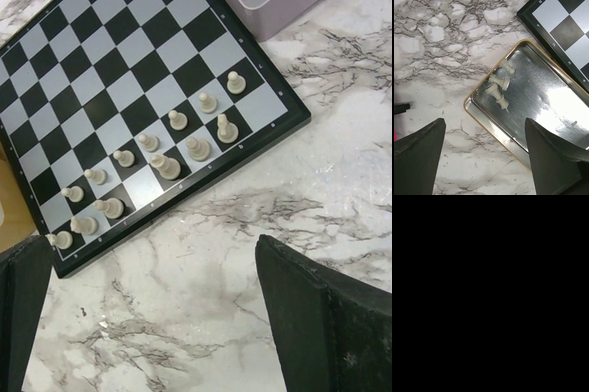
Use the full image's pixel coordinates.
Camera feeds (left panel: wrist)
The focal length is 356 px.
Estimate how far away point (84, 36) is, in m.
0.379
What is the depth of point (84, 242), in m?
0.350
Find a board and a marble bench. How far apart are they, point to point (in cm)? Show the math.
Board: at (143, 74), depth ≈ 34.8 cm
Marble bench: at (388, 163), depth ≈ 27.9 cm
Gap in the image plane ≈ 22.0 cm
Depth gap = 34.8 − 27.9 = 6.9 cm
Total distance = √(gap in the image plane² + depth gap²) = √(22.0² + 6.9²) = 23.1 cm
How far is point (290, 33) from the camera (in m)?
0.318
